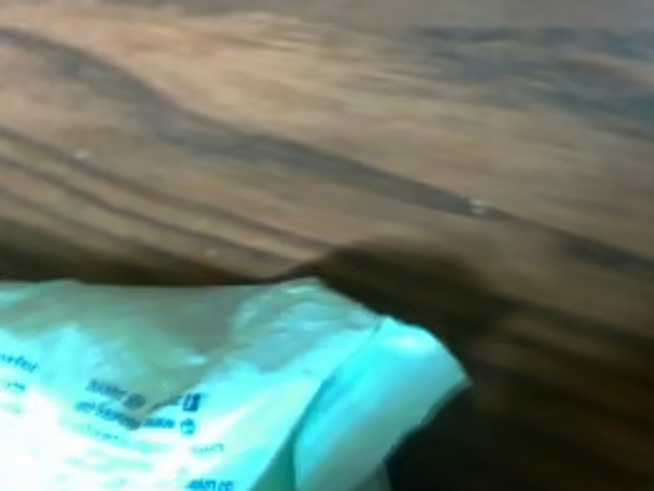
**Checking: how far is the spot at (640, 204) from my camera right now?
a: 3.4 centimeters b: 6.5 centimeters**
b

**Find the distance between the spot at (311, 224) and the camera.
a: 4.6 centimeters b: 17.1 centimeters c: 8.8 centimeters**
c

**what is distance between the spot at (432, 469) and the spot at (547, 389)
a: 3.3 centimeters b: 5.1 centimeters c: 2.1 centimeters**
c

**For the log: distance between the spot at (532, 351) and the spot at (321, 124)?
a: 3.0 centimeters b: 6.4 centimeters c: 4.4 centimeters**
a

**distance camera the spot at (532, 351)
a: 7.7 centimeters b: 2.4 centimeters c: 4.3 centimeters d: 13.9 centimeters**
a

**i need the depth for the spot at (432, 469)
a: 9.3 centimeters b: 4.7 centimeters**
a

**If you measured straight from the spot at (311, 224) to the spot at (402, 73) with a ruler, what would you get? (in centimetres)**
2.1 centimeters

**How far does the camera sit from the spot at (402, 73)?
a: 3.5 centimeters b: 1.7 centimeters c: 7.4 centimeters d: 15.6 centimeters**
c

